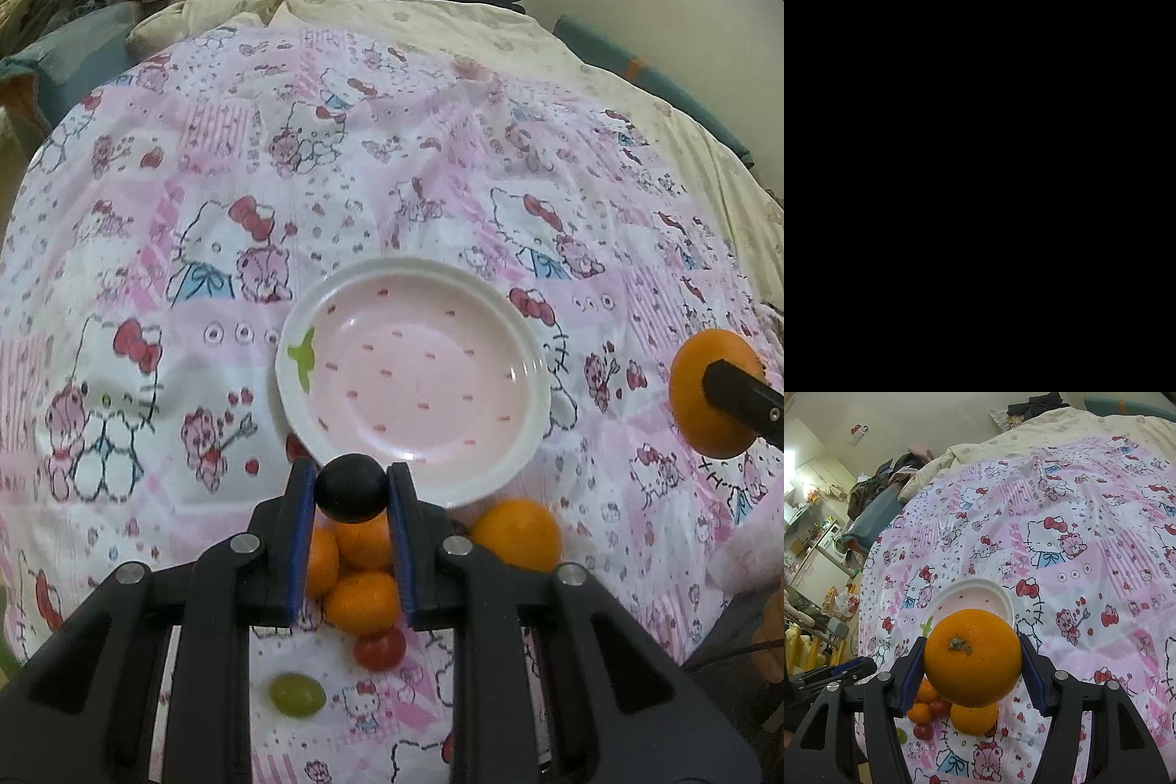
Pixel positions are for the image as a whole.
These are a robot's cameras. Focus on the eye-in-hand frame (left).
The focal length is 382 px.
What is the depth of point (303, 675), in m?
0.171
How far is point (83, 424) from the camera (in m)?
0.219
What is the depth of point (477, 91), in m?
0.433
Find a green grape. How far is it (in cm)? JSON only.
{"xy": [295, 694], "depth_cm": 15.5}
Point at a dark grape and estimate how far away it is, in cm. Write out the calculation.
Location: (352, 489)
Opposite edges: (351, 454), (351, 524)
Size in the image = 524 - 454 = 70 px
Real size ≈ 2.2 cm
Distance from the camera = focal length * real size / size in the image = 382 * 2.2 / 70 = 12.0 cm
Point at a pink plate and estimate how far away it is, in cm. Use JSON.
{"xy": [533, 376], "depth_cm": 27.3}
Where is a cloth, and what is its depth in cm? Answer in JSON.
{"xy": [197, 300], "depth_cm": 26.8}
